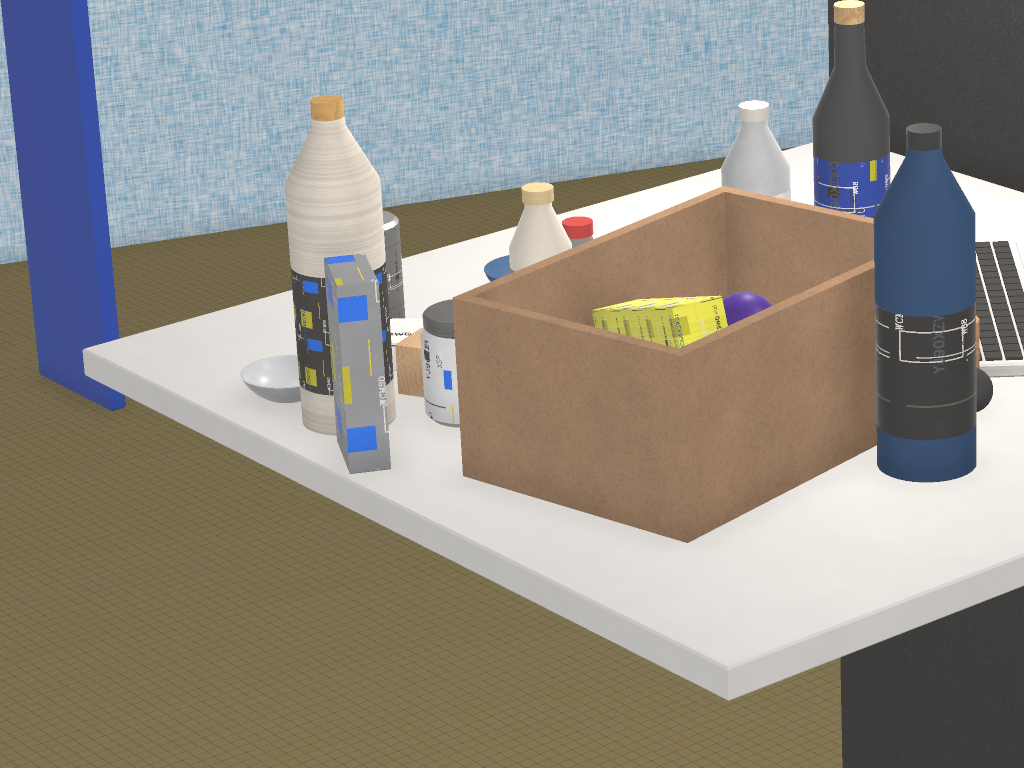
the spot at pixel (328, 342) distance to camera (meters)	3.3
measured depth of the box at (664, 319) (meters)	3.1
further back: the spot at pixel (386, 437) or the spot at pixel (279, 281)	spot at pixel (279, 281)
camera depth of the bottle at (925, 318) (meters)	3.1
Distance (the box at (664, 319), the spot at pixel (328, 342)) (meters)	0.4
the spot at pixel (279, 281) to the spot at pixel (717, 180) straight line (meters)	2.7
